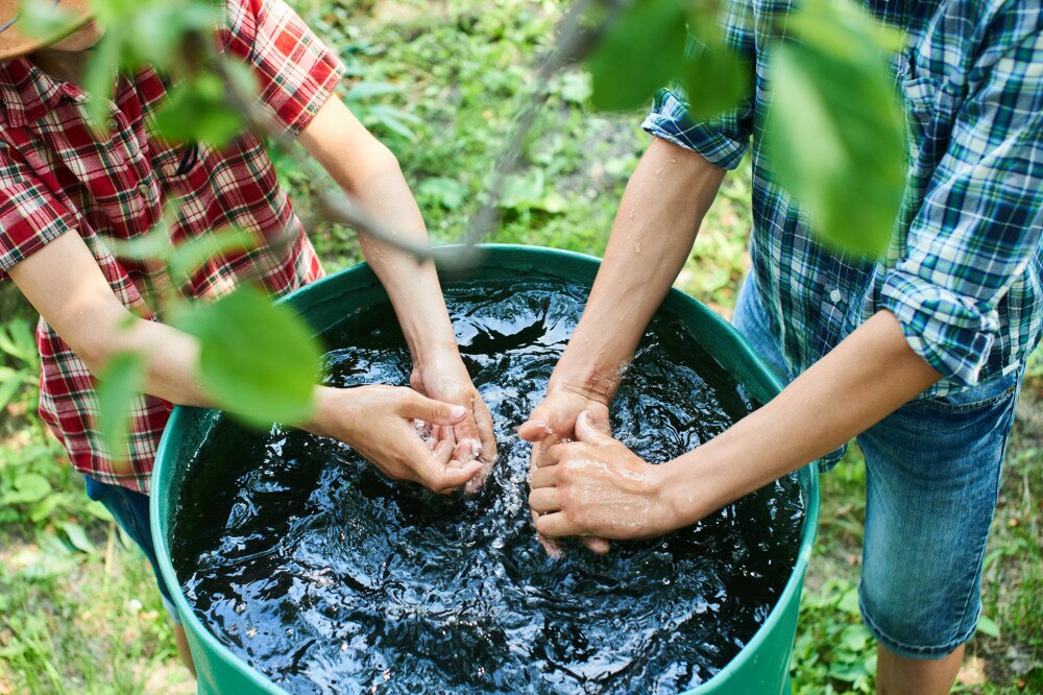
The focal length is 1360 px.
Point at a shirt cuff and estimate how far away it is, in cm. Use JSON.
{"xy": [941, 326], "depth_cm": 103.8}
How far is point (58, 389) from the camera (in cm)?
135.0
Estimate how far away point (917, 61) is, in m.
1.068
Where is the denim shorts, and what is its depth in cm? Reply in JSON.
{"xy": [921, 503], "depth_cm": 129.4}
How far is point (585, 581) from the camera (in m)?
1.183
